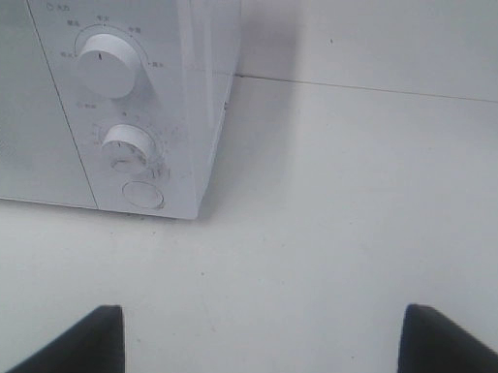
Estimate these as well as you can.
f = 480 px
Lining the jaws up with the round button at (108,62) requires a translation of 3.6 in to the left and 2.1 in up.
